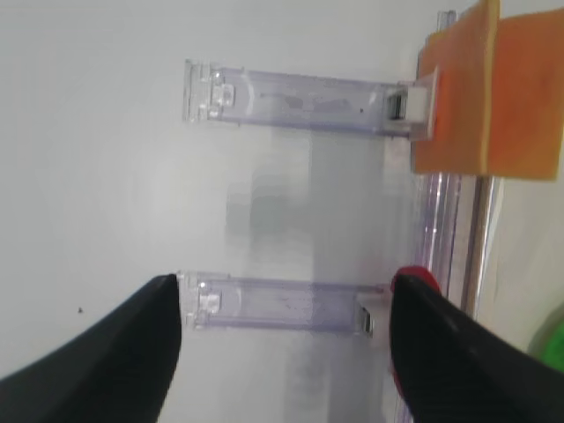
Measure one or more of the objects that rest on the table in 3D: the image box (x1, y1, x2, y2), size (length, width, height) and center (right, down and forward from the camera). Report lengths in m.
clear plastic rail: [184, 61, 436, 139]; [0.151, 0.039, 0.044]; [0.012, -0.072, 0.268] m

